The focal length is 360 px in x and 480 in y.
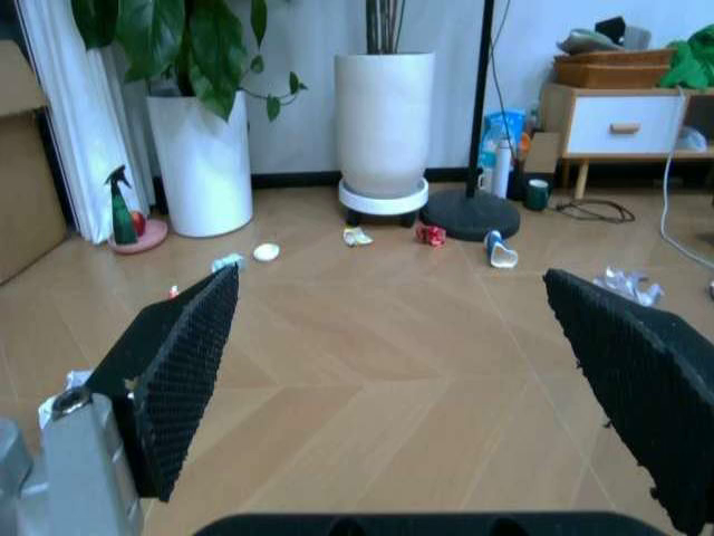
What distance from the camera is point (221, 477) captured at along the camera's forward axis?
675mm

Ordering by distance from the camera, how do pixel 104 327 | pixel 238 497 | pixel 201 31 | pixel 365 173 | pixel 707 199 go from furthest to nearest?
pixel 707 199, pixel 365 173, pixel 201 31, pixel 104 327, pixel 238 497

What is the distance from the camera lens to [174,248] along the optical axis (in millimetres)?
1404

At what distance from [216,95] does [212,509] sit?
1019mm

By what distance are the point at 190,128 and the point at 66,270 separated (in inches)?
22.95

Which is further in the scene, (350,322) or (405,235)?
(405,235)

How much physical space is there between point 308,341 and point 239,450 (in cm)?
30.3

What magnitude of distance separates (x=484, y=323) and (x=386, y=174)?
603 millimetres

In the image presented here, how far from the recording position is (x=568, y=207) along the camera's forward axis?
1.66 meters

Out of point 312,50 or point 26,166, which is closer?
point 26,166

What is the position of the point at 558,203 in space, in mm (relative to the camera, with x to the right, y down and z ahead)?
(973, -233, 1699)

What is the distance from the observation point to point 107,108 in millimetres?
1359

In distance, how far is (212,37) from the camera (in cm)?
119.9

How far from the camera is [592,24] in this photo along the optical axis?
5.783 ft

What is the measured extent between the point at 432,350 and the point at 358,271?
390 mm

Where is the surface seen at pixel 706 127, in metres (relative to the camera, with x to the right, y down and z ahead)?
(1.886, -0.565, 1.903)

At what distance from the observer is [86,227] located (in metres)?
1.42

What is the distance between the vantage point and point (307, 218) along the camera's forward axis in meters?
1.61

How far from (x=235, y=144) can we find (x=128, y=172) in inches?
17.97

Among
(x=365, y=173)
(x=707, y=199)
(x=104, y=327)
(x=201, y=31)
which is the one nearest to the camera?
(x=104, y=327)

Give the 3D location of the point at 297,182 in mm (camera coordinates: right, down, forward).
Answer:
(-304, -350, 1938)

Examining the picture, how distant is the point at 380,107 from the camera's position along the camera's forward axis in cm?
132.3

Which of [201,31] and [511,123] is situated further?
[511,123]
